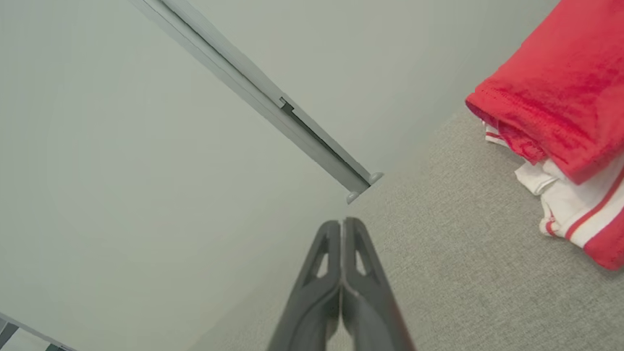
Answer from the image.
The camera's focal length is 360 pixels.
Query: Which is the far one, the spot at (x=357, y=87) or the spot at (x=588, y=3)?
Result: the spot at (x=357, y=87)
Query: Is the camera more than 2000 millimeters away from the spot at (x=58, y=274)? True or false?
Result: false
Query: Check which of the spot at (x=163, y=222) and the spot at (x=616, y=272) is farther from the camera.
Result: the spot at (x=163, y=222)
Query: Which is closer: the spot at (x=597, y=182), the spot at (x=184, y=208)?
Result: the spot at (x=597, y=182)
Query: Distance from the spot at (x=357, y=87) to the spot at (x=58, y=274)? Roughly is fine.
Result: about 945 millimeters
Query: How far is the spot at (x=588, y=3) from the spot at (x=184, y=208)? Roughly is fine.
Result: about 845 millimeters
